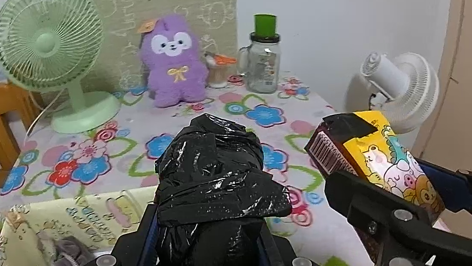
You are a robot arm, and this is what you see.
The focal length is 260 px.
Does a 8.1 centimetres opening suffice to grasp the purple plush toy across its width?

No.

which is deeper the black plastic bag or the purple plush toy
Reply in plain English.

The purple plush toy is more distant.

